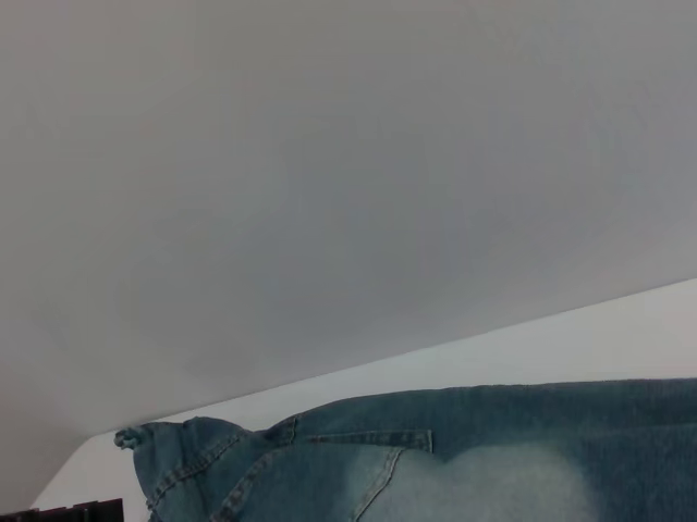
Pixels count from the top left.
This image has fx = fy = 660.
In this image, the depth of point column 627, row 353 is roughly 382 mm.
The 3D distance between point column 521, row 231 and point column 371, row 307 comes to 140 mm.
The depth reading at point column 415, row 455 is 396 mm.
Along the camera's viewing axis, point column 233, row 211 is 478 mm out.
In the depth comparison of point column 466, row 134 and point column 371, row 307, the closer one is point column 466, row 134.
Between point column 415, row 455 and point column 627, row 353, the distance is 137 mm.
